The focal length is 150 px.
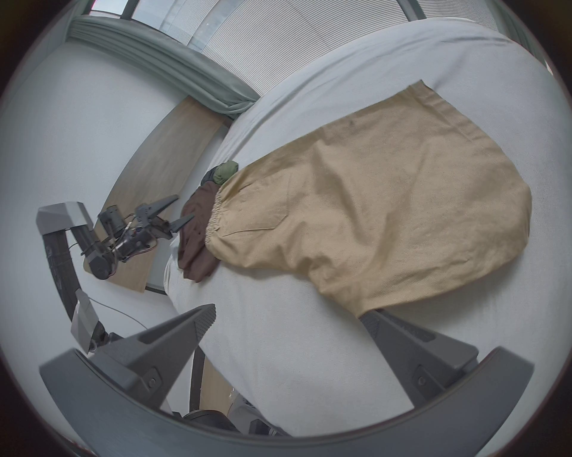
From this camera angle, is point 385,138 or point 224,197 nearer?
point 385,138

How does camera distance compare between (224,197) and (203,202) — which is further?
(203,202)

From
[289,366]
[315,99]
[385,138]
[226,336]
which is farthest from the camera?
[315,99]

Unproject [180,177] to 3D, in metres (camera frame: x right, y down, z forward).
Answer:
(-0.689, -0.335, 0.863)

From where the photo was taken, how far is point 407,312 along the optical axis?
97 mm

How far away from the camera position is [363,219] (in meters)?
0.154

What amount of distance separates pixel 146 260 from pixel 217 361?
79.4cm

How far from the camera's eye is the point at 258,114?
696 mm

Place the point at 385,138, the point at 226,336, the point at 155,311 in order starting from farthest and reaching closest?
the point at 155,311, the point at 226,336, the point at 385,138

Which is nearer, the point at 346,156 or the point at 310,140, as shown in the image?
the point at 346,156

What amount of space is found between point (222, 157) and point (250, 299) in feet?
2.555

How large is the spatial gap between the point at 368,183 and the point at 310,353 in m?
0.201

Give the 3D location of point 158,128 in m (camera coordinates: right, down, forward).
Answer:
(-0.867, -0.686, 0.754)

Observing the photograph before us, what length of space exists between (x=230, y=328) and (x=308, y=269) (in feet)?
0.609

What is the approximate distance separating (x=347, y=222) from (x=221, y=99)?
1399mm

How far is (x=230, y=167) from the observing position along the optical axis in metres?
0.489

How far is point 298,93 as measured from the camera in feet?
1.457

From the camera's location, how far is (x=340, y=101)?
0.865 ft

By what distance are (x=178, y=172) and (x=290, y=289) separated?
1070 mm

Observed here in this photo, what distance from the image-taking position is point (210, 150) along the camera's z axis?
1.066 meters

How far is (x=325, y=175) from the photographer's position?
0.212 metres

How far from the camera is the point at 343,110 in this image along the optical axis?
246 millimetres

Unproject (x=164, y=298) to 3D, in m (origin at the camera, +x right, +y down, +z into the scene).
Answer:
(-0.748, 0.431, 0.750)
